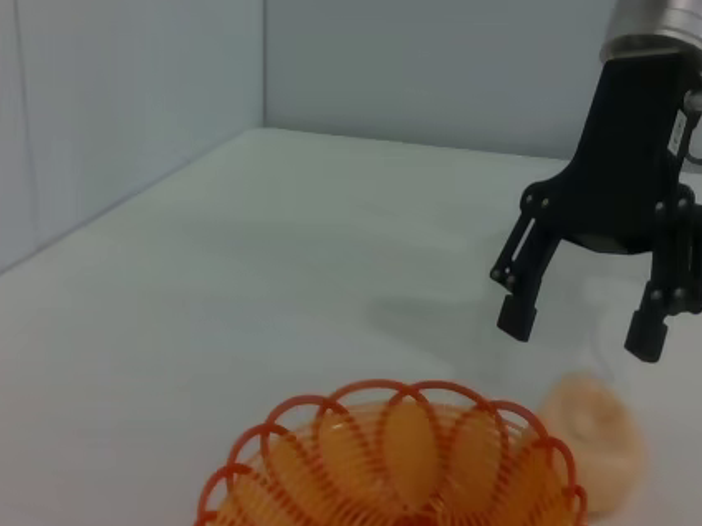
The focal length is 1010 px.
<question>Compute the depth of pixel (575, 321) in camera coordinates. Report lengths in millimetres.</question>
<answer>635 millimetres.</answer>
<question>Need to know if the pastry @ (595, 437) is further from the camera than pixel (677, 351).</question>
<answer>No.</answer>
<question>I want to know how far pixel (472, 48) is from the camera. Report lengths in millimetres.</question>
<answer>928 millimetres.</answer>
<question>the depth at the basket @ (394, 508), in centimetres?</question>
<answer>42.0 centimetres.</answer>
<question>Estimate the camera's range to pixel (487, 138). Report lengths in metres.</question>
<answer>0.960 metres.</answer>
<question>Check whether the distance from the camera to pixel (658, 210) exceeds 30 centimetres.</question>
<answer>Yes.</answer>
